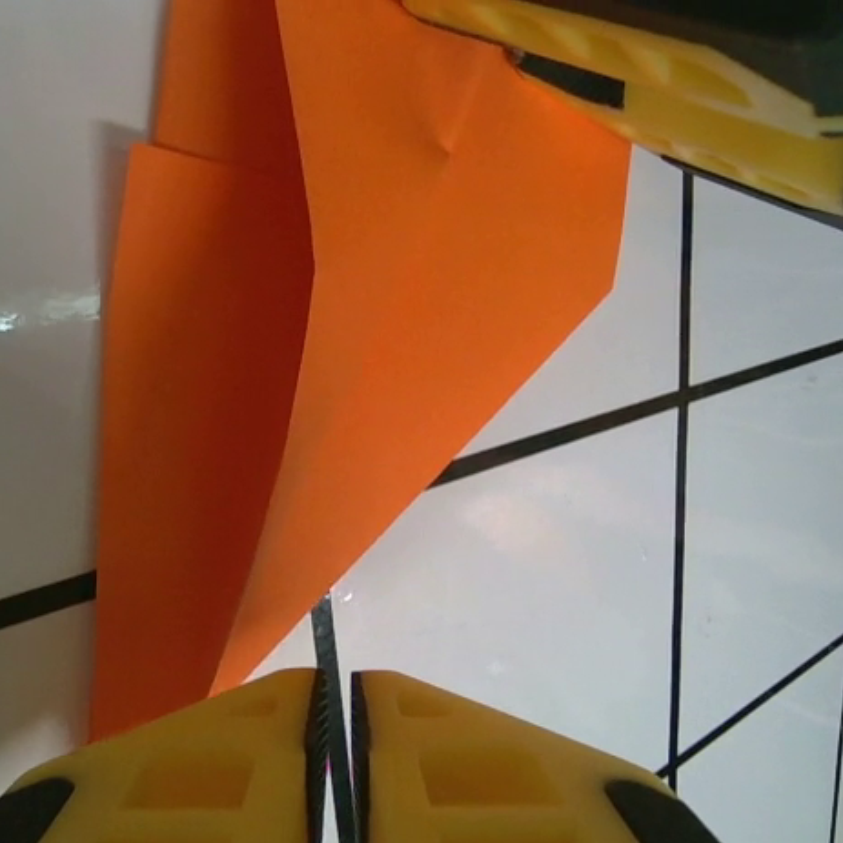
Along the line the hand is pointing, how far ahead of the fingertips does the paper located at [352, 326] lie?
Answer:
That'd be 38mm.
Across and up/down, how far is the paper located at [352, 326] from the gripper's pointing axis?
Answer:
It's 2mm to the right and 38mm up.
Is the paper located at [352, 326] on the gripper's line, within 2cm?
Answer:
no
